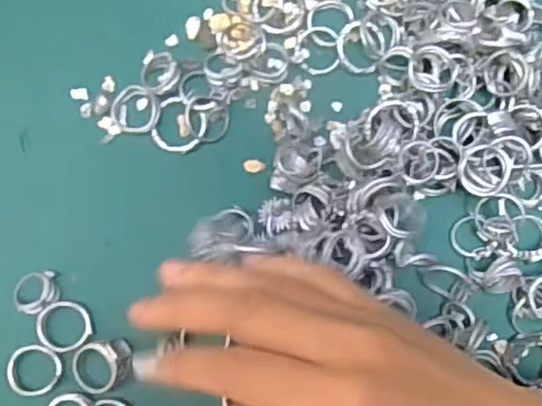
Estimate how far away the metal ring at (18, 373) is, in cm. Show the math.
Opposite edges: (5, 371), (63, 371)
Real span: about 2.5 cm
Span in the image = 63 - 5 = 58 px
Focal length: about 660 px
Depth = focal length * real span / span in the image = 660 * 2.5 / 58 = 28.4 cm
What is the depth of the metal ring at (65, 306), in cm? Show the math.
Opposite edges: (35, 327), (93, 327)
Real span: about 2.5 cm
Span in the image = 93 - 35 = 58 px
Depth = focal length * real span / span in the image = 660 * 2.5 / 58 = 28.4 cm
